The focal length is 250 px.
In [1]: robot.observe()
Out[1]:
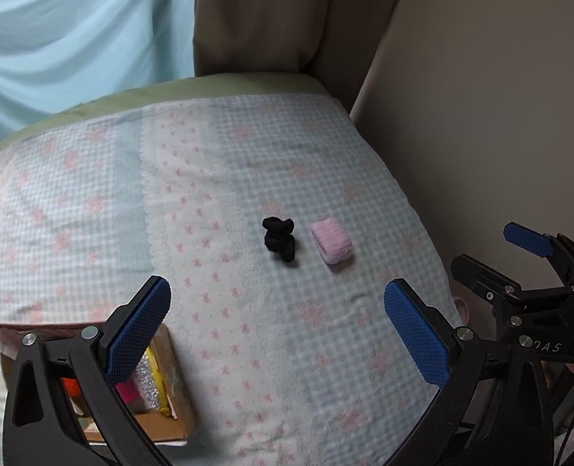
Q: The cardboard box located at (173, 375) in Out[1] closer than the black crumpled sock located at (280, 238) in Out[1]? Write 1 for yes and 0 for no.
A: 1
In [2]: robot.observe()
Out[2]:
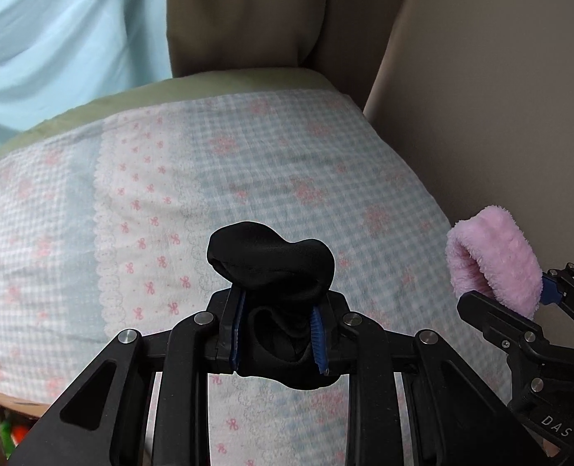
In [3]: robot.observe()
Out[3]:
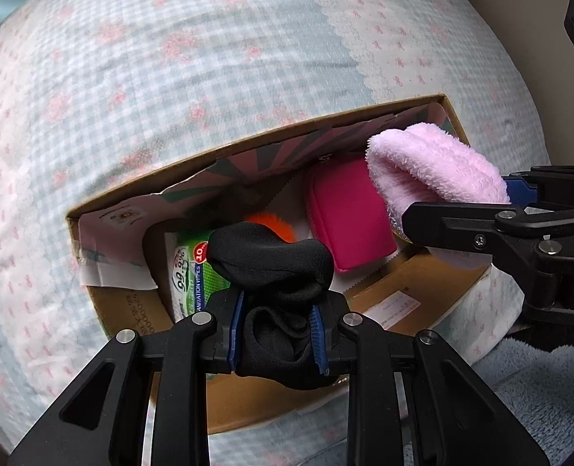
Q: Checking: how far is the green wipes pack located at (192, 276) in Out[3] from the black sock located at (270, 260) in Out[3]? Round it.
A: 11 cm
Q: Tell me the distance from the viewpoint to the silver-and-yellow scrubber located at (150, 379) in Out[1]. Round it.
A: 24 cm
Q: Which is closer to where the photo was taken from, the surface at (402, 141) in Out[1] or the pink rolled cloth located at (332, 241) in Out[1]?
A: The pink rolled cloth located at (332, 241) in Out[1]
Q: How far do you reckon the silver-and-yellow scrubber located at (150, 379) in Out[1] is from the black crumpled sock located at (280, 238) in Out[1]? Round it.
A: 29 cm
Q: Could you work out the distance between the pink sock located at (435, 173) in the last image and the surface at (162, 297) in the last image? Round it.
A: 23 cm
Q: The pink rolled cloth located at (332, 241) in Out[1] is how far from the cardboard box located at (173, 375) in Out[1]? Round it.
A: 33 cm
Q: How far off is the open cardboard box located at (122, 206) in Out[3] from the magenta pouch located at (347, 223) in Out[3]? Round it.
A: 17 cm
